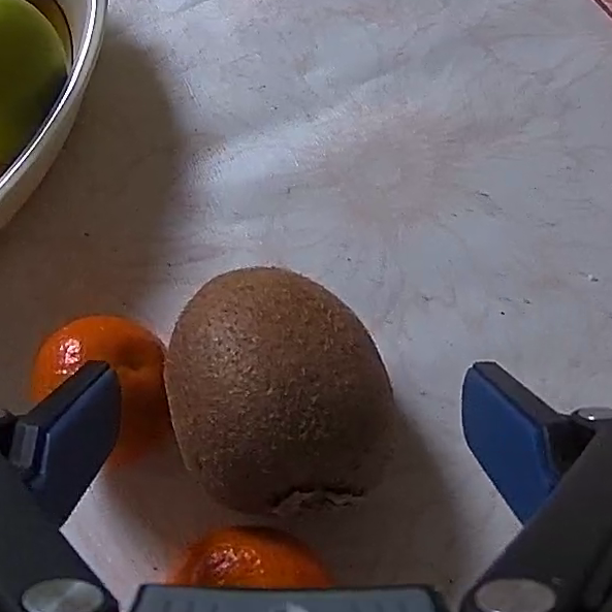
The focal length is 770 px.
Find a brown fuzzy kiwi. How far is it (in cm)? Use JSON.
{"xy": [279, 404], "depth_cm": 14.7}
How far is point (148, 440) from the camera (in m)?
0.178
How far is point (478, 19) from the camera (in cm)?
25.8
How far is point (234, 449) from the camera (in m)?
0.149
